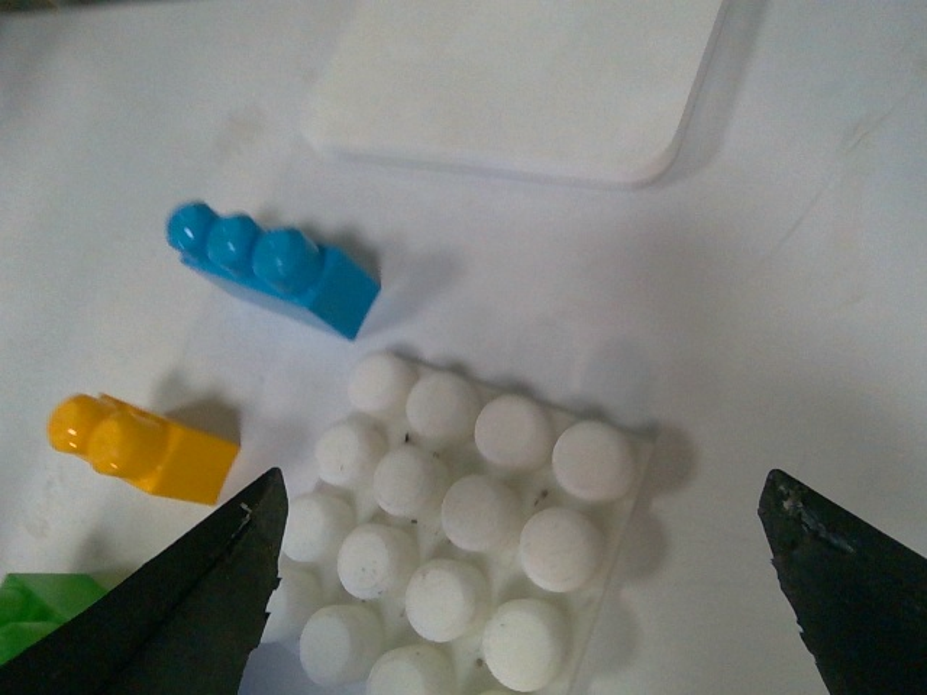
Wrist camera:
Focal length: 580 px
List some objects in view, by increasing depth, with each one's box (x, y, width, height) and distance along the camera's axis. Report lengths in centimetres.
1. white studded plate: [281, 353, 369, 342]; 22.0 cm
2. blue toy block: [167, 201, 212, 138]; 26.8 cm
3. yellow toy block: [48, 394, 191, 110]; 27.1 cm
4. white plastic tray: [304, 0, 420, 185]; 29.7 cm

